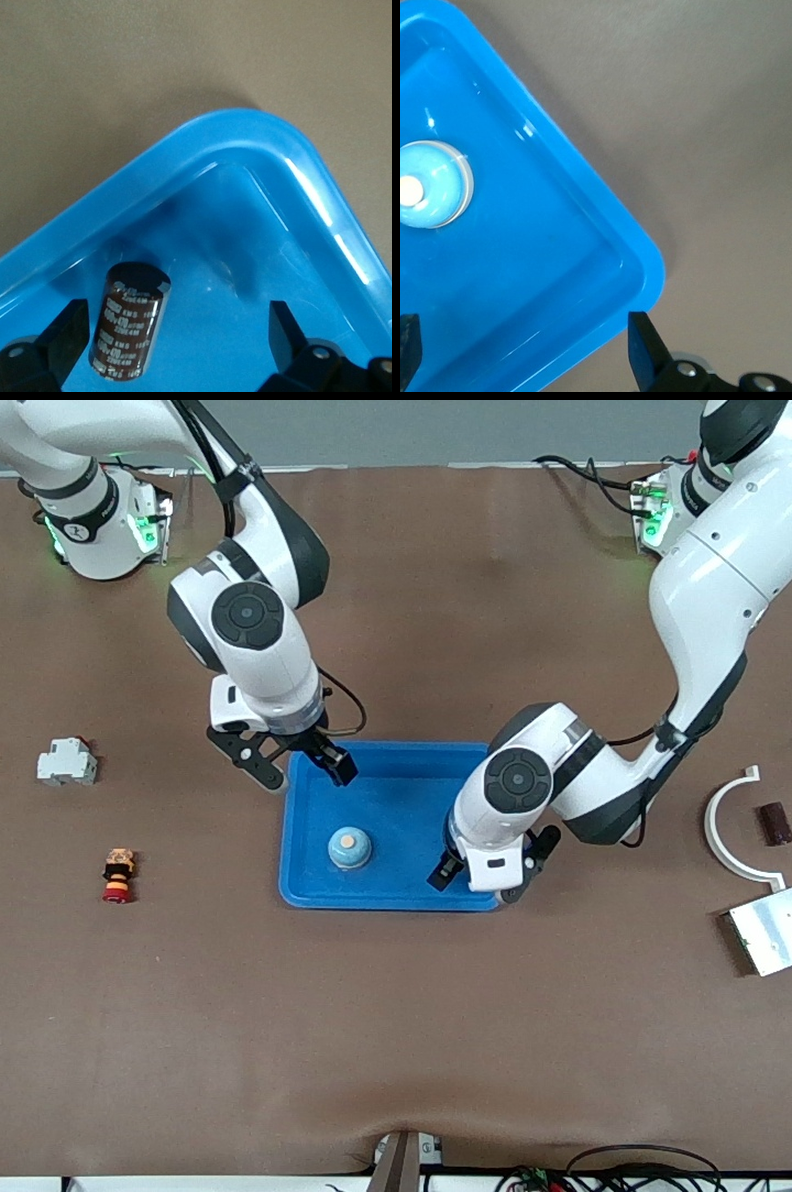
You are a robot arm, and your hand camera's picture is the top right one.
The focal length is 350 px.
Where is the bell located at (424, 186) vertically relative to where my hand is pointing, in the wrist camera image? (in mm)
55 up
Which way should I jog the tool to line it up with the bell located at (424, 186), left or right?
left
How far forward, along the gripper's axis, is the bell located at (424, 186) from the tips of the jaws? (in mm)
72
